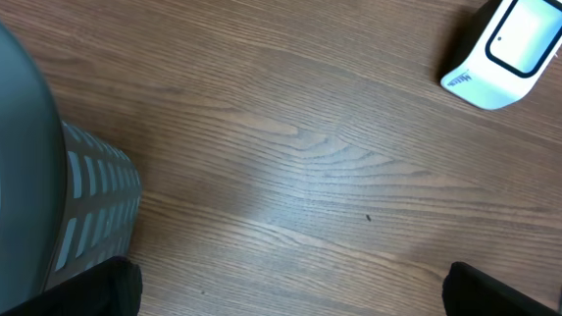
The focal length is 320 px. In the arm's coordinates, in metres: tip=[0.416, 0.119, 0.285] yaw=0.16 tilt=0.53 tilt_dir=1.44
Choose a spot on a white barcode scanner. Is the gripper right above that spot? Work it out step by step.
White barcode scanner: pixel (521, 25)
Going straight down, the gripper lands at: (246, 203)
Offset right in the image ≈ 0.300 m
Offset up in the image ≈ 0.207 m
Image right, in the arm's axes = (cos(yaw), sin(yaw)) = (cos(0.16), sin(0.16)) = (0.987, 0.159)
Image up, in the arm's axes = (-sin(yaw), cos(yaw)) = (-0.159, 0.987)
Move = offset right * image right + offset up * image up = 0.300 * (0.987, 0.159) + 0.207 * (-0.159, 0.987) = (0.263, 0.252) m
Target = tip + move = (0.416, 0.119) + (0.263, 0.252) = (0.679, 0.371) m
Distance to move = sqrt(0.263^2 + 0.252^2) = 0.364 m
Lined up (within 0.02 m)? 0.364 >= 0.02, so no
